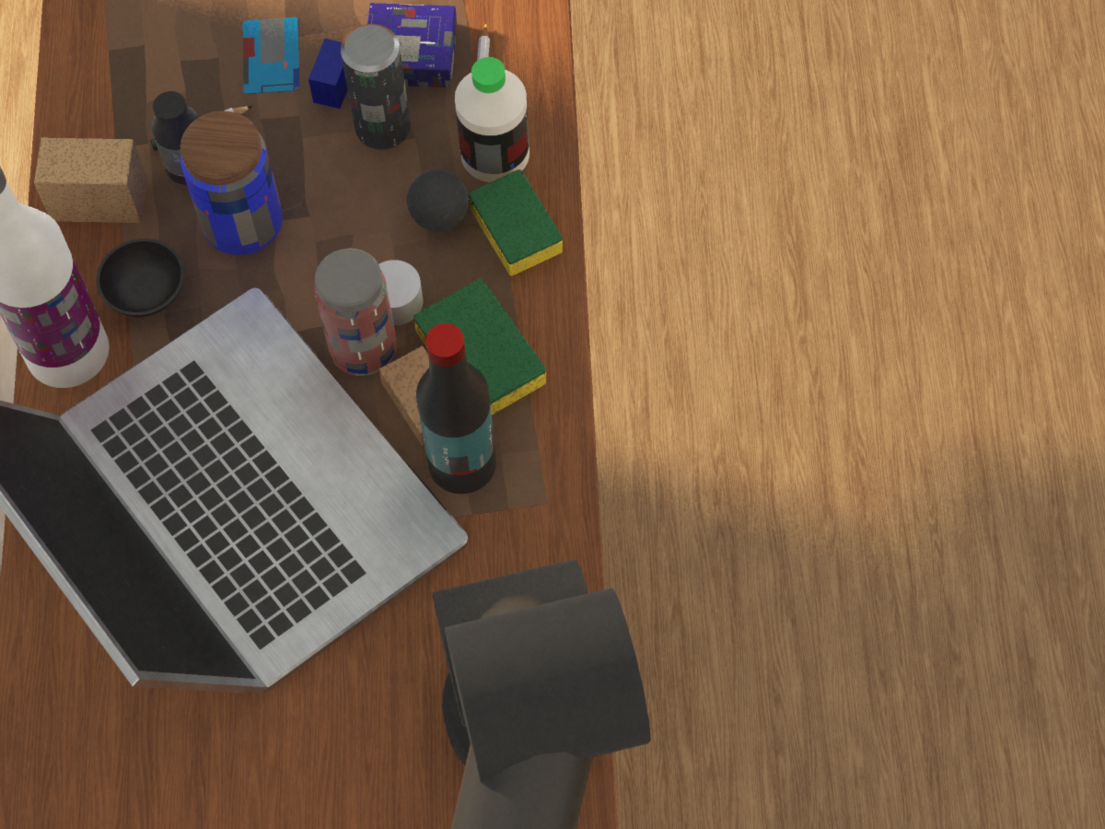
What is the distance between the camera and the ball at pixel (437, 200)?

Approx. 6.5 ft

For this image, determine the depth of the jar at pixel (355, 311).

Approx. 6.1 ft

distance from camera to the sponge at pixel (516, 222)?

Approx. 6.5 ft

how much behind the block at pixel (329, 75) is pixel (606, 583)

Approx. 2.3 ft

